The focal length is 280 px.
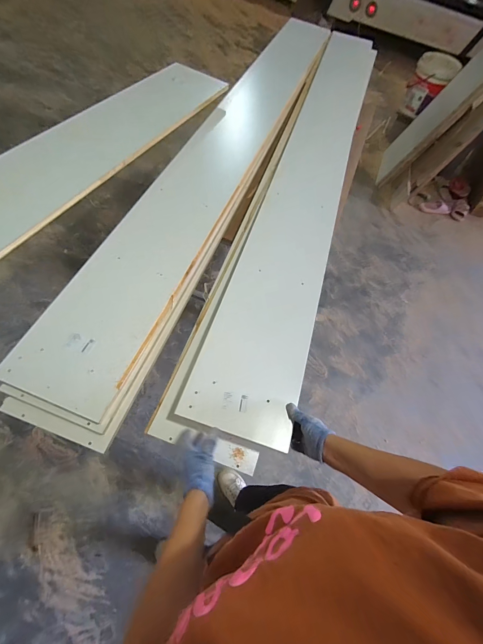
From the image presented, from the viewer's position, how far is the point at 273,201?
0.89 m

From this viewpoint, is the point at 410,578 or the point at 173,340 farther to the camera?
the point at 173,340

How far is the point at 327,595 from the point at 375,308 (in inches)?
56.51

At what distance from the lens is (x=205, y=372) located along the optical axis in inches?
24.14

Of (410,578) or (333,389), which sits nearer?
(410,578)

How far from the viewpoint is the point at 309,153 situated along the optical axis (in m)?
1.03

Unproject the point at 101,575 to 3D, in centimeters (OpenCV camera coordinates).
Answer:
(-51.5, 93.0, 102.7)

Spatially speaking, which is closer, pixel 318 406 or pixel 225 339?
pixel 225 339

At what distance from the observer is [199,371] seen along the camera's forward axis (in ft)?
2.01

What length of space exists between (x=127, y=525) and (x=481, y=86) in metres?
2.46

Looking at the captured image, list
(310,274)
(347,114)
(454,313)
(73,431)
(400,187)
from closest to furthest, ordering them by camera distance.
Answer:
(73,431), (310,274), (347,114), (454,313), (400,187)

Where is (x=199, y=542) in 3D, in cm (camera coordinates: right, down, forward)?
(-6.1, 32.4, 41.0)

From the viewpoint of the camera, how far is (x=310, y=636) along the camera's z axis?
18.7 centimetres

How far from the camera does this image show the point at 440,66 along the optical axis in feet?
5.44

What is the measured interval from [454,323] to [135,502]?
5.314 feet

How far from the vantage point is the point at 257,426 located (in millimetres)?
575

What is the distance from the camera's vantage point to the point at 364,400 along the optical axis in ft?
4.25

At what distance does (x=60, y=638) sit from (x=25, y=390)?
1.02m

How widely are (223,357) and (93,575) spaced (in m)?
1.05

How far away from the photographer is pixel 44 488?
1062 millimetres

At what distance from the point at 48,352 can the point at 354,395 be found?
121.0 cm

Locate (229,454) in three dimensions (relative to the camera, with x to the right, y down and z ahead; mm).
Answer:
(-26, 281, 591)

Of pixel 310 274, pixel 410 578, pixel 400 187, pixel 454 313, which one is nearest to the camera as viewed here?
pixel 410 578
